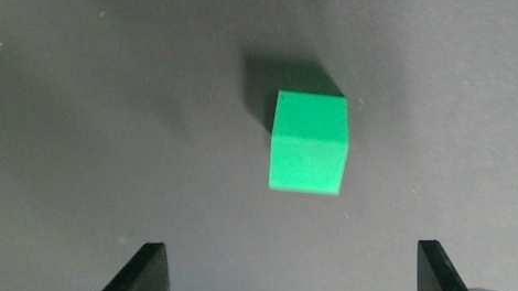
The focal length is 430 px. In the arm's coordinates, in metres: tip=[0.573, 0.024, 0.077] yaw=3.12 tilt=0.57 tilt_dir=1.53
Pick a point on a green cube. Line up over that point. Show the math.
Green cube: at (308, 141)
Spot straight below the gripper: (299, 177)
Error right in the picture ≈ 0.005 m
Error up in the picture ≈ 0.021 m
Picture right, in the arm's axes = (cos(yaw), sin(yaw)) = (cos(3.12), sin(3.12)) = (-1.000, 0.022)
Picture up, in the arm's axes = (-sin(yaw), cos(yaw)) = (-0.022, -1.000)
Move = error right × picture right + error up × picture up = 0.005 × (-1.000, 0.022) + 0.021 × (-0.022, -1.000) = (-0.005, -0.021) m
Goal = tip + move = (0.573, 0.024) + (-0.005, -0.021) = (0.568, 0.003) m
Distance to move = √((-0.005)² + (-0.021)²) = 0.022 m
Lined up to begin with (within 0.02 m)? 0.022 ≥ 0.02, so no
